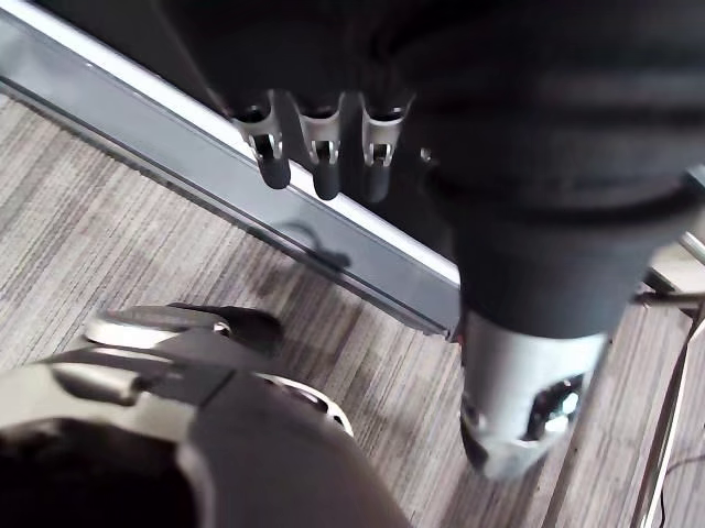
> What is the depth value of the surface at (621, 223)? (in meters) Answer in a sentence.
The z-distance from the camera to the surface at (621, 223) is 0.056 m.
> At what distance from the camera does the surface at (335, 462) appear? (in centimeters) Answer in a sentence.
From where the picture was taken, the surface at (335, 462) is about 11.6 cm away.
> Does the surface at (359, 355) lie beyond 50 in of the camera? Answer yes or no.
no
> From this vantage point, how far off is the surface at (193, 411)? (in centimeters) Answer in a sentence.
The depth of the surface at (193, 411) is 12.0 cm.
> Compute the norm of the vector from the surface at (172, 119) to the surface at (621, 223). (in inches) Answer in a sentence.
The distance of the surface at (172, 119) from the surface at (621, 223) is about 19.1 in.
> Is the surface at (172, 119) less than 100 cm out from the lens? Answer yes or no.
yes
